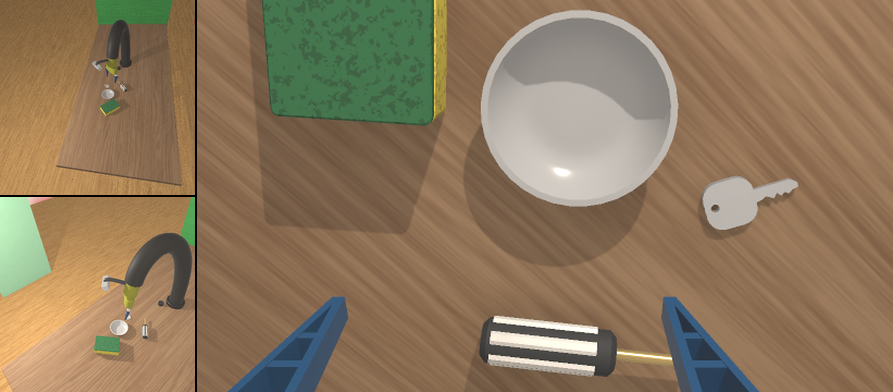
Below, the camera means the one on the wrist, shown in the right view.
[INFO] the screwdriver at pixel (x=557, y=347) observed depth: 30 centimeters
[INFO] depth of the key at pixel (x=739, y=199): 29 centimeters
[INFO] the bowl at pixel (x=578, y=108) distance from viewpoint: 28 centimeters
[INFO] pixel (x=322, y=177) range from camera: 30 centimeters
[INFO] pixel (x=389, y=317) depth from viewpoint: 32 centimeters
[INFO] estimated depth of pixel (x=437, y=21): 26 centimeters
